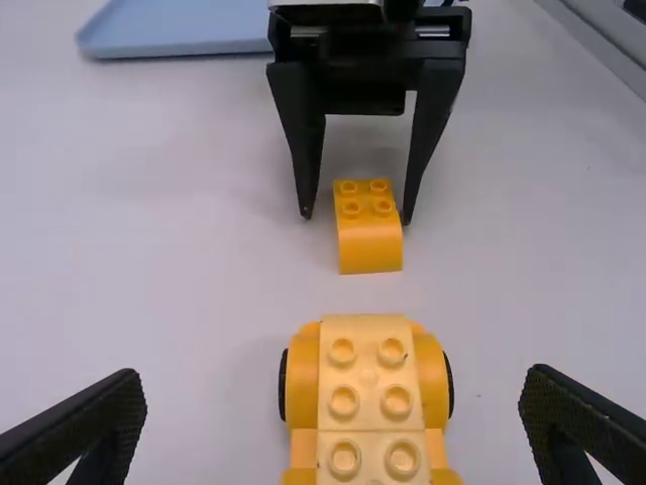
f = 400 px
[INFO] the curved yellow brick at pixel column 431, row 368 depth estimate: 13.1 cm
[INFO] the curved yellow brick at pixel column 431, row 368 grasp width: 1.0 cm
[INFO] the curved yellow brick at pixel column 431, row 368 long side: 3.1 cm
[INFO] the yellow block at pixel column 368, row 226 width estimate: 3.1 cm
